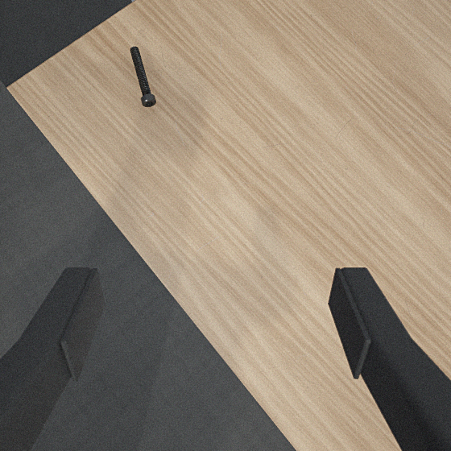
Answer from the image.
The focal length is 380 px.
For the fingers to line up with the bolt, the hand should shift 4.0 cm left.
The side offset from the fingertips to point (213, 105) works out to 0.2 cm left.
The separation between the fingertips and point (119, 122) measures 12.8 cm.
